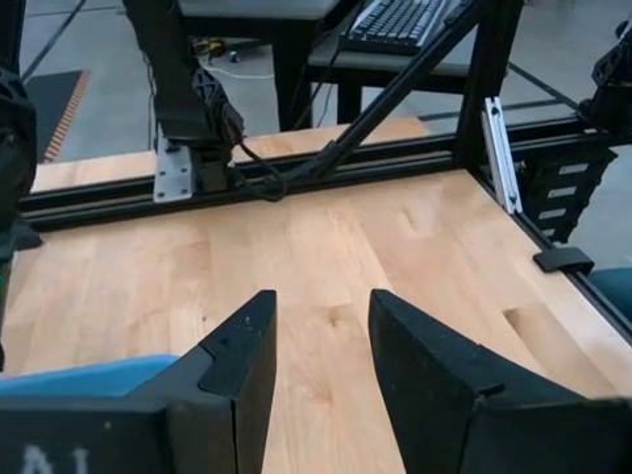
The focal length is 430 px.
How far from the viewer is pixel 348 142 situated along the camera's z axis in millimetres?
569

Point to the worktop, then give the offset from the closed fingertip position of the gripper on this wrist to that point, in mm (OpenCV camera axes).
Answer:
[387,250], offset (81, -4, 396)

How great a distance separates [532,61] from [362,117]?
3.209 metres

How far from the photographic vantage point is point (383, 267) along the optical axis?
0.485 m

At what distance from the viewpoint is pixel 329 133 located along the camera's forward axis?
0.720 metres

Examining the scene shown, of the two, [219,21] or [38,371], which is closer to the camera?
[38,371]

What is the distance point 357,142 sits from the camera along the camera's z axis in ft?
1.877

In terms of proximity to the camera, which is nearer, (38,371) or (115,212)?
(38,371)

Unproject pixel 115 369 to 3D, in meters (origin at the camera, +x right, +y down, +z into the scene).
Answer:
(-0.175, 0.115, 0.357)

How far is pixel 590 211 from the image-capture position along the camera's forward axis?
1.867 metres

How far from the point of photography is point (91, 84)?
3.012 m

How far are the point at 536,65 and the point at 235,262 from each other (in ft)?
10.994

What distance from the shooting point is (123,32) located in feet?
12.911

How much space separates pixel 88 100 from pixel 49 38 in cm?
148.2

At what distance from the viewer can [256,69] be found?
3.177 m

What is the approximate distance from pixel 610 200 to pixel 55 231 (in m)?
2.125

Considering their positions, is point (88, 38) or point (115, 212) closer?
point (115, 212)

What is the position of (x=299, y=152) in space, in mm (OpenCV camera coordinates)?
(-27, -134, 676)
